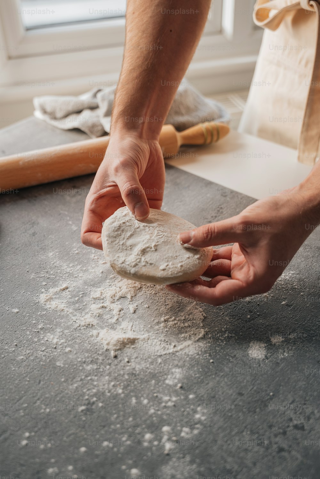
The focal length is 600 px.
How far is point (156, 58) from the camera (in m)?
0.932
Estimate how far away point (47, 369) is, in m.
0.734
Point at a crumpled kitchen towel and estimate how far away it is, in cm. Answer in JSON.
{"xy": [102, 102], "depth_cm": 123.9}
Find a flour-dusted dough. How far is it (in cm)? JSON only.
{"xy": [152, 248], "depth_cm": 79.5}
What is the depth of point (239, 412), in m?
0.681
